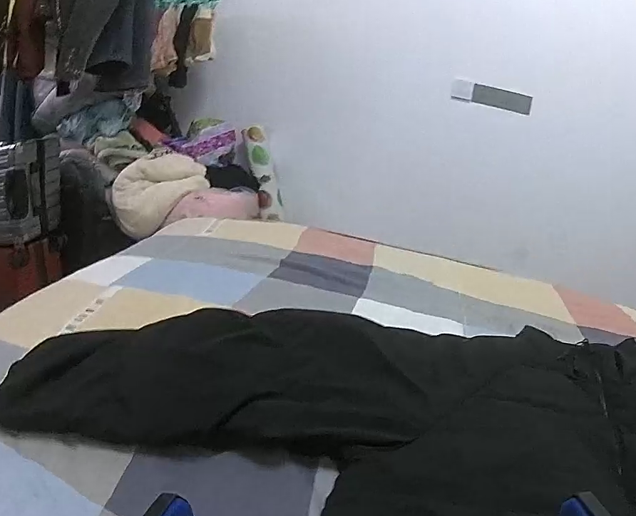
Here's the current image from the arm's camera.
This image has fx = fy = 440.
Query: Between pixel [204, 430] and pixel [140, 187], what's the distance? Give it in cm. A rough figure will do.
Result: Just about 164 cm.
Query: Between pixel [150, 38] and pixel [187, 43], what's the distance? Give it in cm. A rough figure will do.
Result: Just about 32 cm.
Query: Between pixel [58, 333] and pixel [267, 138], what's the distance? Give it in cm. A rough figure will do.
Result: Just about 166 cm.
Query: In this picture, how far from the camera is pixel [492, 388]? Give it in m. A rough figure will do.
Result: It's roughly 0.44 m from the lens.
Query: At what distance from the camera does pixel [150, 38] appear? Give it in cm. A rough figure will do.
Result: Close to 142 cm.
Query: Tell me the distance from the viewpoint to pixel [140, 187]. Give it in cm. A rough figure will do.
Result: Close to 179 cm.
